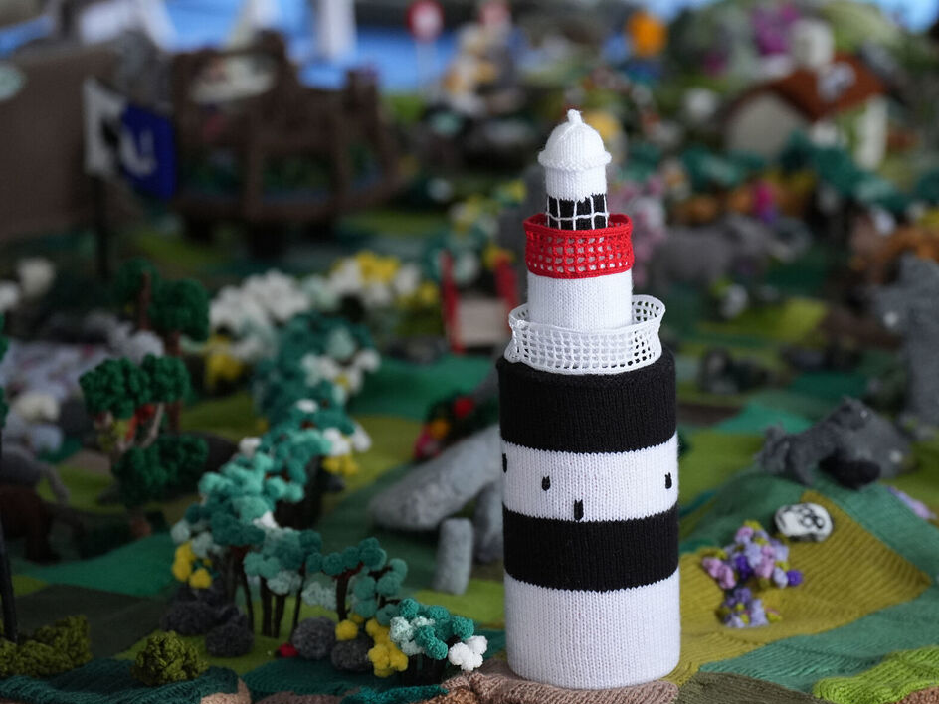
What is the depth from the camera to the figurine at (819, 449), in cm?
274.0
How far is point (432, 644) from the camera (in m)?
2.353
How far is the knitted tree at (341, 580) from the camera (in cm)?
247.8
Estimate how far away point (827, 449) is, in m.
2.719
